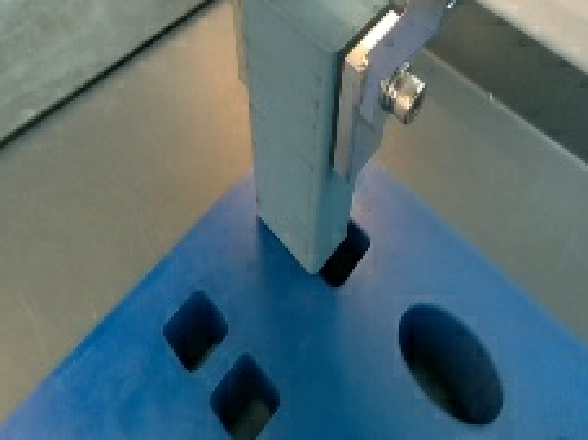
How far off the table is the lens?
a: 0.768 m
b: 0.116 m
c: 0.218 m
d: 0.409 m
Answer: c: 0.218 m
